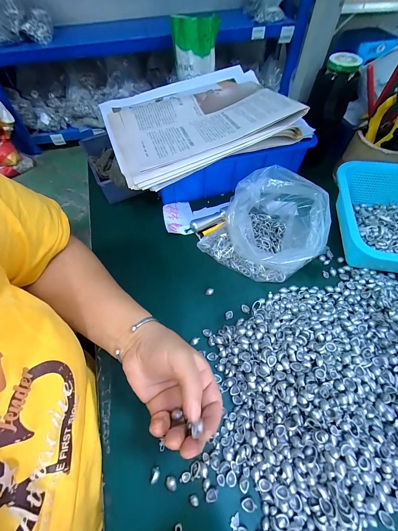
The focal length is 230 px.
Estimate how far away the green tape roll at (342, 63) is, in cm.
35.8
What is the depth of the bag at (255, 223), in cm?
34.8
